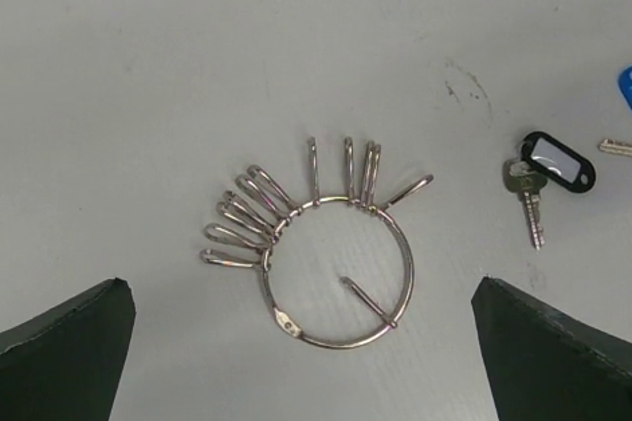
Question: I need the 3D location of the black-tagged key in the camera's coordinate frame (x right, y down, z forward). What is it in meters?
Answer: [0.136, -0.036, 0.329]

